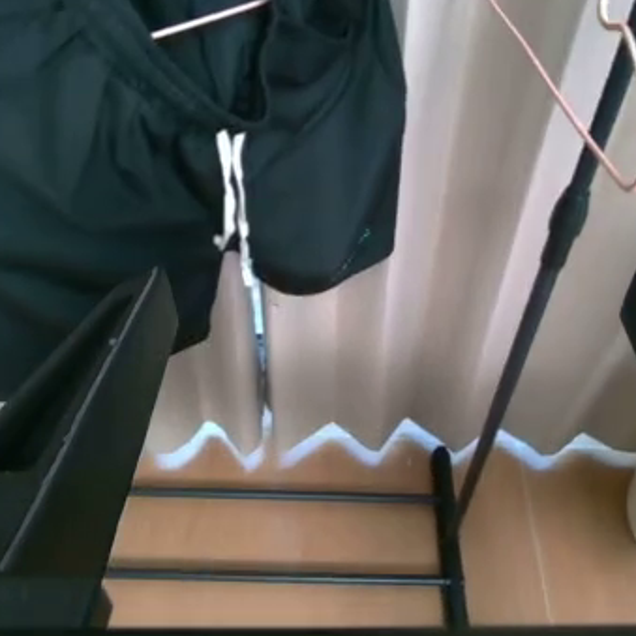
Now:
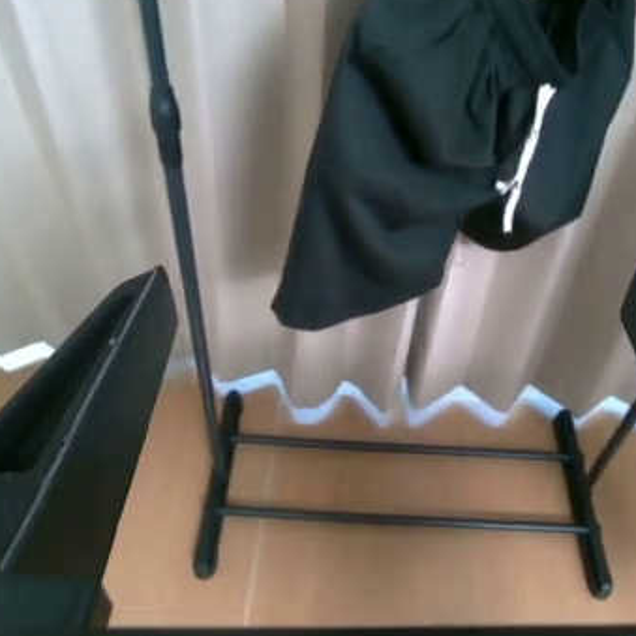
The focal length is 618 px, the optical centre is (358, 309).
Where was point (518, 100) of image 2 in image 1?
[199, 148]
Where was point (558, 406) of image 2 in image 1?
[436, 441]
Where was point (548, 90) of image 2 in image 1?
[231, 136]
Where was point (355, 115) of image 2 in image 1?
out of view
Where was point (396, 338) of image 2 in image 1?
[237, 381]
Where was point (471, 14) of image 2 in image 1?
[69, 55]
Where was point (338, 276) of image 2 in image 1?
[26, 350]
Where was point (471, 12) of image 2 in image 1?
[69, 53]
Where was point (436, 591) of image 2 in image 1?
out of view
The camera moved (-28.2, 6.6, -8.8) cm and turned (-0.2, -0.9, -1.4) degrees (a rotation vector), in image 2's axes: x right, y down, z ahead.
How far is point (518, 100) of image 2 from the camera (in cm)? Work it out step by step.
In image 1: (199, 148)
Lens distortion: small
With the camera's turn undone = (199, 148) rotated by (0.2, 0.9, 1.4) degrees = (213, 143)
Parallax in x = 213 - 518 = -305 px
Pixels from centre = 213 - 358 = -145 px
Depth = (focal length * move right - pixels from centre * move ahead) / parallax = (618 * (-28.2) - (-145) * (-8.8)) / (-305) = (-17427.6 - 1276) / (-305) = -18703.6 / (-305) = 61.3 cm
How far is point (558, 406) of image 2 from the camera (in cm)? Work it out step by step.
In image 1: (436, 441)
Lens distortion: small
With the camera's turn undone = (436, 441) rotated by (0.2, 0.9, 1.4) degrees = (443, 441)
Parallax in x = 443 - 558 = -115 px
Pixels from centre = 443 - 358 = 85 px
Depth = (focal length * move right - pixels from centre * move ahead) / parallax = (618 * (-28.2) - 85 * (-8.8)) / (-115) = (-17427.6 - (-748)) / (-115) = -16679.6 / (-115) = 145.0 cm
